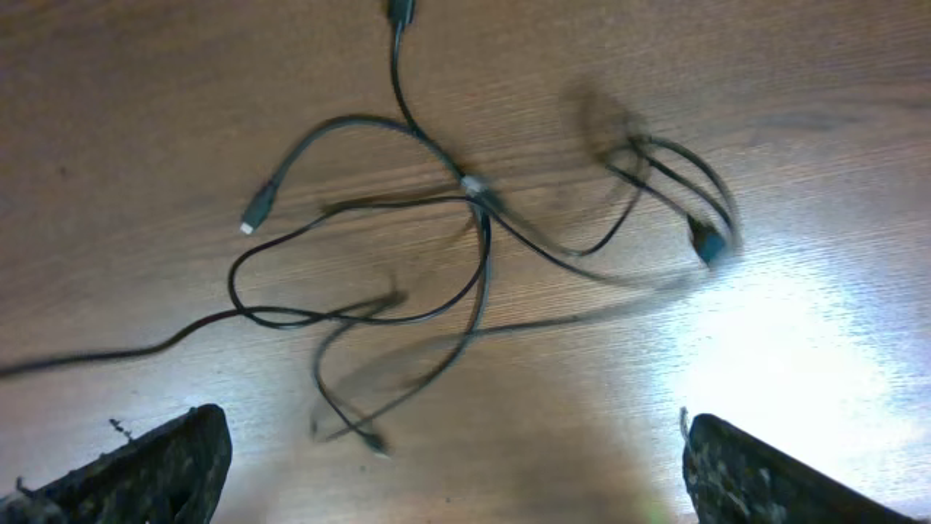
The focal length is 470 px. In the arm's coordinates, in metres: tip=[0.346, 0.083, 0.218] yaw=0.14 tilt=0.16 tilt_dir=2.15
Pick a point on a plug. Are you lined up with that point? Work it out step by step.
Plug: at (259, 205)
Spot straight below the gripper: (487, 219)
Gap right in the picture ≈ -0.154 m
Gap up in the picture ≈ 0.008 m
Picture right, in the arm's axes = (cos(yaw), sin(yaw)) = (cos(0.14), sin(0.14)) = (0.990, 0.140)
Picture up, in the arm's axes = (-sin(yaw), cos(yaw)) = (-0.140, 0.990)
Move = gap right × picture right + gap up × picture up = -0.154 × (0.990, 0.140) + 0.008 × (-0.140, 0.990) = (-0.154, -0.014) m
Goal = tip + move = (0.346, 0.083) + (-0.154, -0.014) = (0.192, 0.069) m
Distance to move = √((-0.154)² + (-0.014)²) = 0.155 m
Lined up (within 0.02 m)? 0.155 ≥ 0.02, so no
